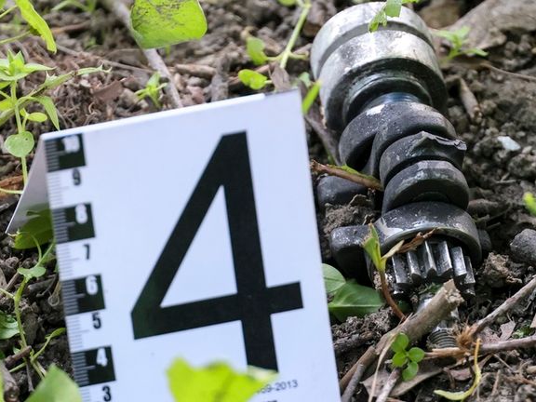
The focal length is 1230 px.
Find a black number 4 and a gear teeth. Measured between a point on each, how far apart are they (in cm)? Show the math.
Black number 4: pixel (243, 255), depth ≈ 33.6 cm
Gear teeth: pixel (433, 267), depth ≈ 36.9 cm
Gap in the image plane ≈ 5.5 cm
Depth gap = 36.9 - 33.6 = 3.3 cm
Distance = √(gap in the image plane² + depth gap²) = √(5.5² + 3.3²) = 6.4 cm
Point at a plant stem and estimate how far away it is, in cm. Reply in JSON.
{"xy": [389, 296], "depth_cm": 36.9}
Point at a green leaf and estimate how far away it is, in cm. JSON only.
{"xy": [355, 301], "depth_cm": 38.8}
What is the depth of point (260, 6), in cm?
51.8
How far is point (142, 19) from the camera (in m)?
0.41
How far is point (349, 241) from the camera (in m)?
0.39
